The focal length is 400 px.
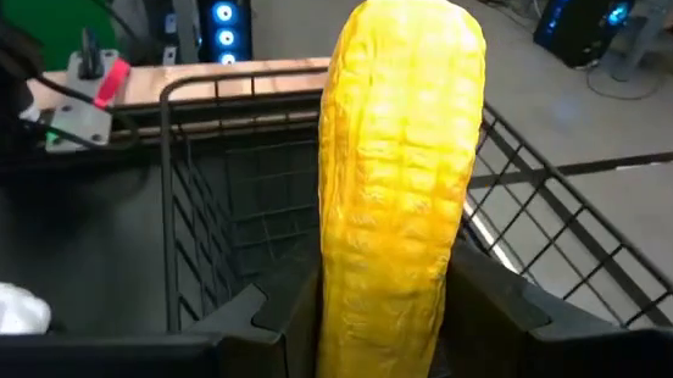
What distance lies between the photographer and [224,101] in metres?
0.433

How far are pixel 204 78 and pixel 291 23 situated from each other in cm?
249.0

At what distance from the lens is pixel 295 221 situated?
0.346 meters

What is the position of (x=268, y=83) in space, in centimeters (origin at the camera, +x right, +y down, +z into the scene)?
(-7.9, -12.3, 46.7)

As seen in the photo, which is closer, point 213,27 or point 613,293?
point 613,293

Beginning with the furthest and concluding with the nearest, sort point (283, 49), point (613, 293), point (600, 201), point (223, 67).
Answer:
1. point (283, 49)
2. point (600, 201)
3. point (613, 293)
4. point (223, 67)

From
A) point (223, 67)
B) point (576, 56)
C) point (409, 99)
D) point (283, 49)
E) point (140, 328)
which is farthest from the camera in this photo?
point (576, 56)

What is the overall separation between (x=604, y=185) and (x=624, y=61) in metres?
1.319

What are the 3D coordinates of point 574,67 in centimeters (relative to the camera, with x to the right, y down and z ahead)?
(161.0, -81.9, 261.7)

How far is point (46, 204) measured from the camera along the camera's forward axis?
0.333 metres

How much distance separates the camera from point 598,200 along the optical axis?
168.9cm

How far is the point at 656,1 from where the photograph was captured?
7.518 feet

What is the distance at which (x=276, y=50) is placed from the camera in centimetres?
227.6

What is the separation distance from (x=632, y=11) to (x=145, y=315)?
327.3 centimetres

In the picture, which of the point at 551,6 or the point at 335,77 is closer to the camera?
the point at 335,77

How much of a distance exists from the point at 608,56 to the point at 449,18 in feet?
11.116

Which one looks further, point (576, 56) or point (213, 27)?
point (576, 56)

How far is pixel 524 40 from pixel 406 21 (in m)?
3.266

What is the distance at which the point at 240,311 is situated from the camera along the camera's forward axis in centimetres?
6.5

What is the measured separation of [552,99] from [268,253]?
243.1 centimetres

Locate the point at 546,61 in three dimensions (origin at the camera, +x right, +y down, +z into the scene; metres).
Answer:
(1.426, -0.864, 2.636)

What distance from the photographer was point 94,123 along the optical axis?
14.98 inches

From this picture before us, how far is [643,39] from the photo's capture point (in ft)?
7.921
